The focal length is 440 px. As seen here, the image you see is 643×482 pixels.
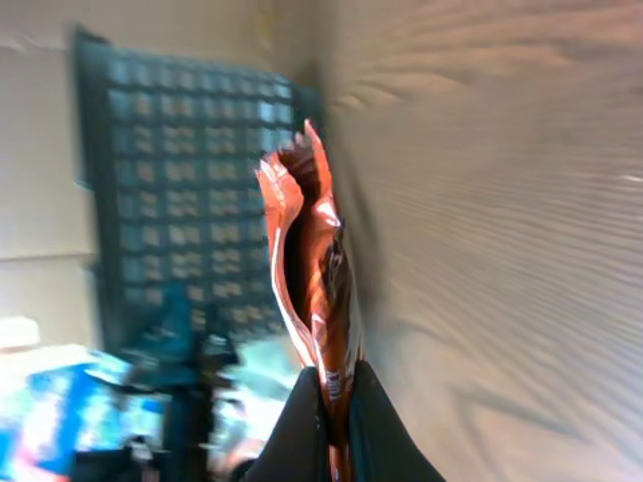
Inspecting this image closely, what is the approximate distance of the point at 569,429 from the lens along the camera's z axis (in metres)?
0.221

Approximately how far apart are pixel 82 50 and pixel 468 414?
0.493m

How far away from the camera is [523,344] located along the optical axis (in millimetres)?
249

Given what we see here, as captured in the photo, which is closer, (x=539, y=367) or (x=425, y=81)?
(x=539, y=367)

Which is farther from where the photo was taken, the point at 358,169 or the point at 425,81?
the point at 358,169

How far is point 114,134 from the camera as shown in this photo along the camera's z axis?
0.465 m

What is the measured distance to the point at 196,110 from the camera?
0.497 metres

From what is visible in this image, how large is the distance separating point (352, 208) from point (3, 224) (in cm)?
69.8

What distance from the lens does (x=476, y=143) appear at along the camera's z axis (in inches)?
10.94

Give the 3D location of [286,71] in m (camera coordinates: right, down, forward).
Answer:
(-0.060, -0.292, 0.749)

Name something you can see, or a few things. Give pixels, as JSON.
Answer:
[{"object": "wrapper", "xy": [310, 255]}]

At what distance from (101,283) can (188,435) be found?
18.4cm

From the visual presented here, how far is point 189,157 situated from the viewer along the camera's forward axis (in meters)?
0.500

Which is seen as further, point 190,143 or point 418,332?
point 190,143

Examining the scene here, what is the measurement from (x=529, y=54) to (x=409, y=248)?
7.11 inches

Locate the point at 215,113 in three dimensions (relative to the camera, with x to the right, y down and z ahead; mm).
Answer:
(-123, -149, 506)

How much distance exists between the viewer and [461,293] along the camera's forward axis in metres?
0.304

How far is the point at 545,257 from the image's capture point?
0.229 metres
